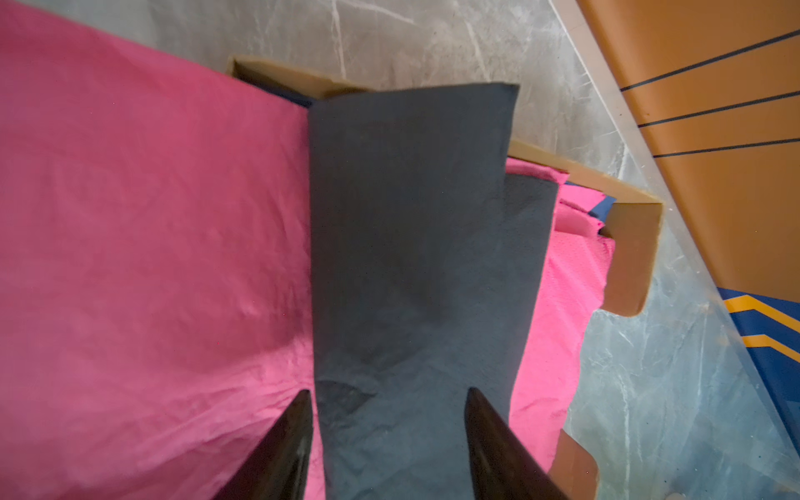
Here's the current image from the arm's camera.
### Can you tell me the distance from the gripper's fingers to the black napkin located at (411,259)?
The black napkin located at (411,259) is 4.7 centimeters away.

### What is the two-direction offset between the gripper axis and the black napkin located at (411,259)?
The alignment correction needed for the black napkin located at (411,259) in the gripper's frame is 0.7 centimeters right and 3.7 centimeters up.

